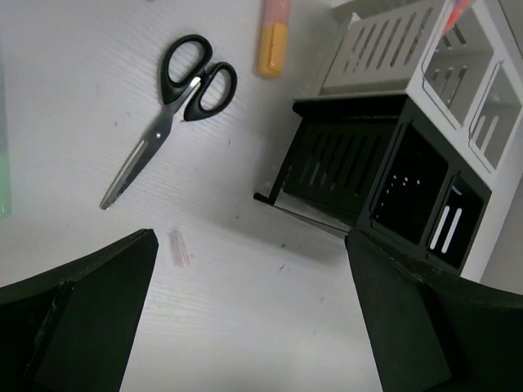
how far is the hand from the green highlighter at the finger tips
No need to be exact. 172 millimeters.
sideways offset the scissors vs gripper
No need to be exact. Left by 64 millimeters.
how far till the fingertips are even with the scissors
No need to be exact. 145 millimeters.
